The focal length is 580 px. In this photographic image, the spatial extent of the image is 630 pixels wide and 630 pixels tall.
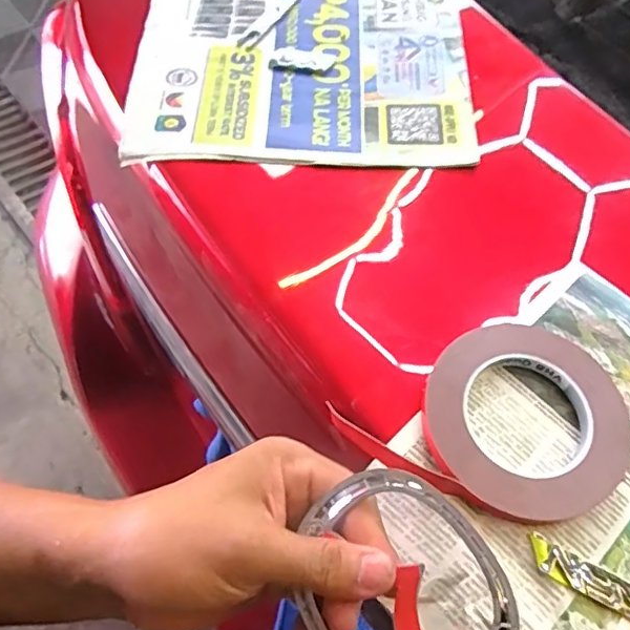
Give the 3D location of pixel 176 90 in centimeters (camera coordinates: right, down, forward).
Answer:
(-11.2, -18.2, 51.3)

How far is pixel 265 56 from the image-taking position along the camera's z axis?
0.54 metres

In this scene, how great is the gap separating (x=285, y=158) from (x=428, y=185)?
11.3 centimetres

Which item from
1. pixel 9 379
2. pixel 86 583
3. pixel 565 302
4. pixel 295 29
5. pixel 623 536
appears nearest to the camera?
pixel 86 583

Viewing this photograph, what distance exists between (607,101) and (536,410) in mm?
312

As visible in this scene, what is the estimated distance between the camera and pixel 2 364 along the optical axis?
1.69m

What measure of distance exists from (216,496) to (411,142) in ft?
1.11

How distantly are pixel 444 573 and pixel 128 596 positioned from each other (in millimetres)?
163

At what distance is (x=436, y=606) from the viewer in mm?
301

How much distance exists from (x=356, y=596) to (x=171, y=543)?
0.260ft

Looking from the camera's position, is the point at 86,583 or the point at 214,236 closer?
the point at 86,583

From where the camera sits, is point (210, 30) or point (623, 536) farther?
point (210, 30)

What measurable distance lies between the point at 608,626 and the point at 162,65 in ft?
1.73

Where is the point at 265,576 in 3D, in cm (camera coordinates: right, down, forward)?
(-2.0, 10.7, 23.1)

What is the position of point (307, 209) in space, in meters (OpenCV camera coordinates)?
(-0.004, -0.076, 0.442)

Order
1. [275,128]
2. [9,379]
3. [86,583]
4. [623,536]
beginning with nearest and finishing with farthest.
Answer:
[86,583], [623,536], [275,128], [9,379]

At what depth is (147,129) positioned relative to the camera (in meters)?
0.48

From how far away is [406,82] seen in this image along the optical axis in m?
0.52

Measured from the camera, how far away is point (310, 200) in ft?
1.46

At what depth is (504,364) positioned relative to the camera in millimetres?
372

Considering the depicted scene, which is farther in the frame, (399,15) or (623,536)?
(399,15)

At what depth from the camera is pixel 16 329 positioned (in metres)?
1.73

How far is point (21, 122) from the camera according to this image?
7.613 feet
